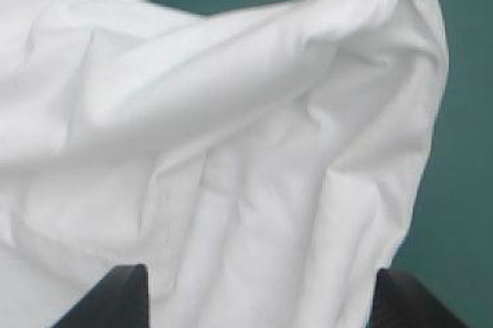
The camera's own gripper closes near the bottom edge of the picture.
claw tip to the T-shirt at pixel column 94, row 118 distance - 157mm
